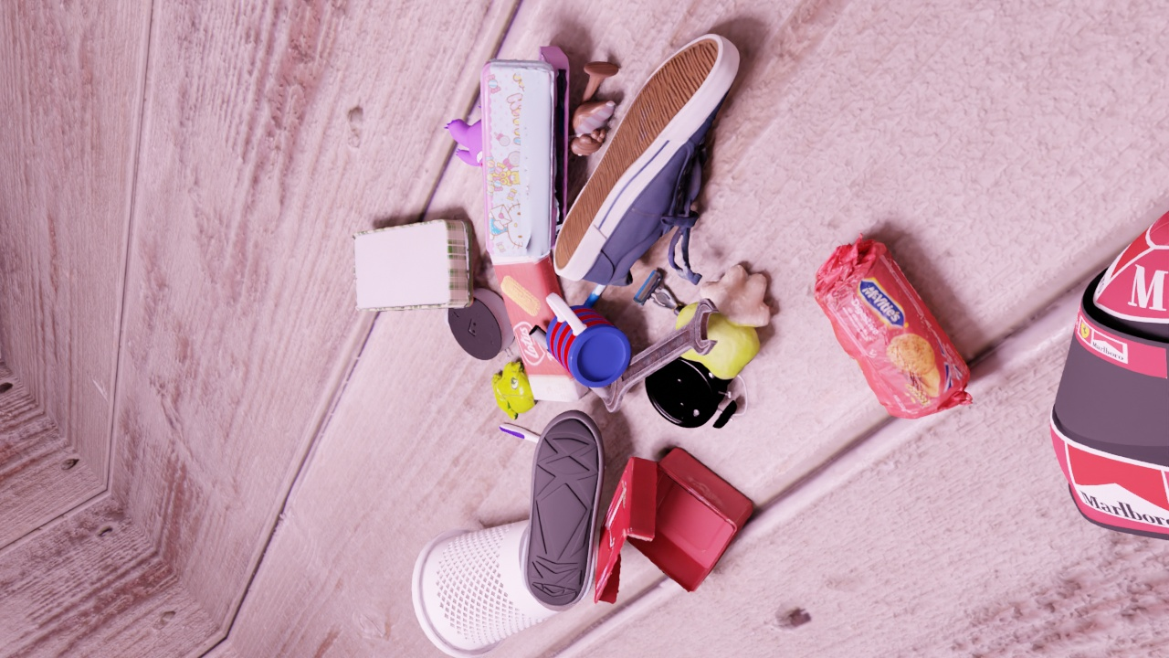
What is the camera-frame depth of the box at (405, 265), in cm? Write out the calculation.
Edges: (354, 266), (471, 266)
Physical size across the line of sight ~ 15.6 cm
Apparent size = 471 - 354 = 117 px
Focal length ~ 840 px
Distance = focal length * physical size / apparent size = 840 * 15.6 / 117 = 112.0 cm
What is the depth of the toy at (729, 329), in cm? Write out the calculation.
Edges: (732, 265), (732, 379)
Physical size across the line of sight ~ 11.8 cm
Apparent size = 379 - 265 = 114 px
Distance = focal length * physical size / apparent size = 840 * 11.8 / 114 = 86.9 cm
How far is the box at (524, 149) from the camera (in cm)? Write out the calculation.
Edges: (519, 60), (520, 262)
Physical size across the line of sight ~ 21.6 cm
Apparent size = sqrt((520 - 519)**2 + (262 - 60)**2) = 202 px
Distance = focal length * physical size / apparent size = 840 * 21.6 / 202 = 89.8 cm
